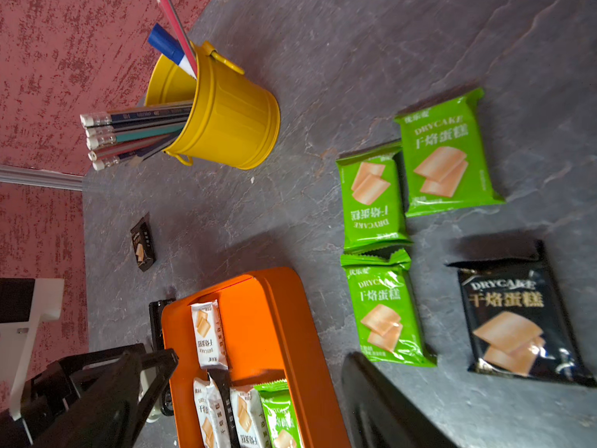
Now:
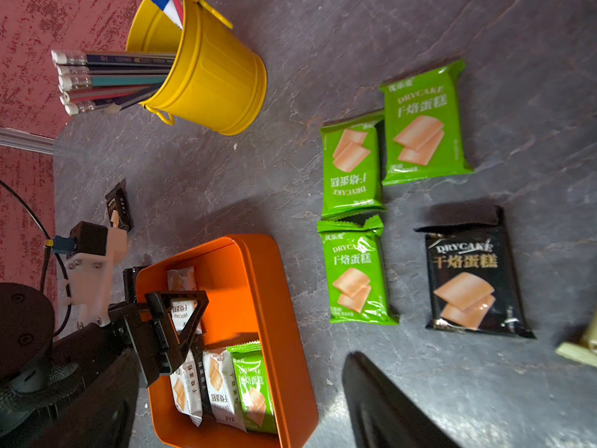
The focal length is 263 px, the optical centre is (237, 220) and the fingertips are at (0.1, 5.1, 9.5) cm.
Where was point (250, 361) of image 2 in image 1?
[279, 401]
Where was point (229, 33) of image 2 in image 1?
[241, 78]
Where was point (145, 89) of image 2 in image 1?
[164, 138]
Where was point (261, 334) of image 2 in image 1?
[287, 372]
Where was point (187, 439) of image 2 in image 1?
out of view
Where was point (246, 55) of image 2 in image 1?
[258, 96]
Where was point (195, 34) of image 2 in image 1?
[209, 84]
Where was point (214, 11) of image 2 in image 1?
[226, 60]
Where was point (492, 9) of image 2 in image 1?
[508, 36]
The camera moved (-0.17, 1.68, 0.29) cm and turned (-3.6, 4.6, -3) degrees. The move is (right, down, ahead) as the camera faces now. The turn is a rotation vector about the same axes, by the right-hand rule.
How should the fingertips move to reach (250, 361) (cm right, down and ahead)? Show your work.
Match in image 1: (279, 401)
Lens distortion: small, but non-square pixels can throw off triangulation
Depth by eye ≈ 27.1 cm
Right of the camera ≈ 1.4 cm
Down from the camera ≈ 13.6 cm
Offset = (right, down, depth) - fingertips = (1.4, 13.6, 27.1) - (0.1, 5.1, 9.5) = (1.3, 8.5, 17.6) cm
Between the fingers? no
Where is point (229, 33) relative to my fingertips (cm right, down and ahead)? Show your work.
Match in image 1: (241, 78)
Lens distortion: small, but non-square pixels can throw off triangulation
Depth by eye ≈ 24.6 cm
Right of the camera ≈ -0.7 cm
Down from the camera ≈ -16.3 cm
Offset = (right, down, depth) - fingertips = (-0.7, -16.3, 24.6) - (0.1, 5.1, 9.5) = (-0.8, -21.4, 15.1) cm
Between the fingers? no
